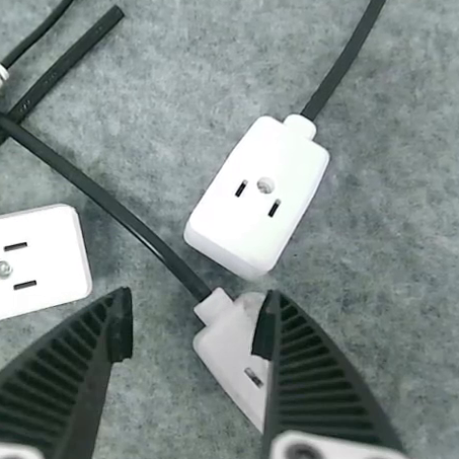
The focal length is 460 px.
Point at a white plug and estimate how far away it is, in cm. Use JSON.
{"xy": [243, 222], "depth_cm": 14.2}
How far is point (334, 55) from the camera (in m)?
0.18
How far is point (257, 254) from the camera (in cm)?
14.0
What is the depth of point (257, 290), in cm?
16.2
